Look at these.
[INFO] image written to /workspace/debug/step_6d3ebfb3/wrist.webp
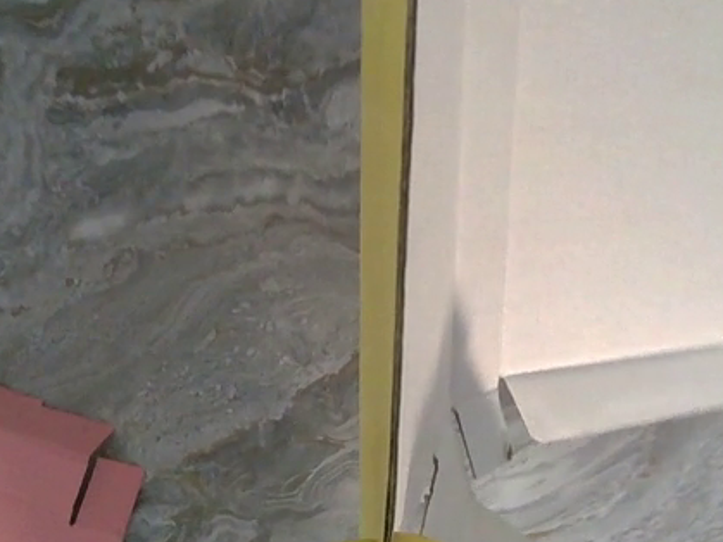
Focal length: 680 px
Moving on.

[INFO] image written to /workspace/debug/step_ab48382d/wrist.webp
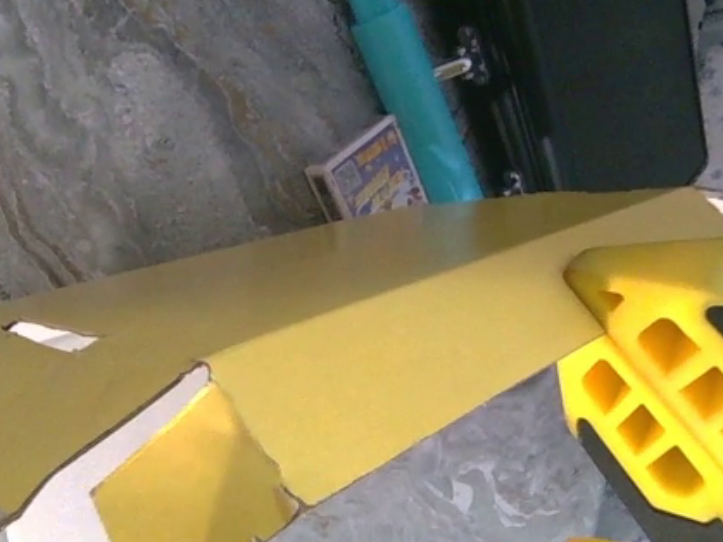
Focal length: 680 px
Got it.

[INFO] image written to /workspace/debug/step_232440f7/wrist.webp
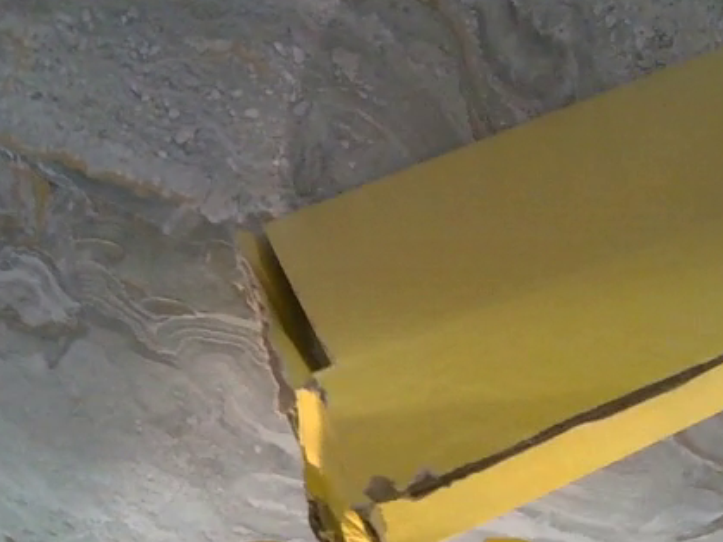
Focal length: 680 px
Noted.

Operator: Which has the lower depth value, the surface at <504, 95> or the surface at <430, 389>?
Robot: The surface at <430, 389>.
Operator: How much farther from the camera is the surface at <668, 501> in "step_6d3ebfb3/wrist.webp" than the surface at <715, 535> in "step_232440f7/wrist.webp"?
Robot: 40 millimeters.
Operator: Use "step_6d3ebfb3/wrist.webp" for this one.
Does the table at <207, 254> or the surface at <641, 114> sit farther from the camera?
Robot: The table at <207, 254>.
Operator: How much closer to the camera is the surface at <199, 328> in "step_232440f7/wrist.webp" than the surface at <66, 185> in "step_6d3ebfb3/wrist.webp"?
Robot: 153 millimeters.
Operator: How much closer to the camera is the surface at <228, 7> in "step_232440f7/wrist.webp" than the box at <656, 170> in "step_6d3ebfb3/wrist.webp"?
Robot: 57 millimeters.
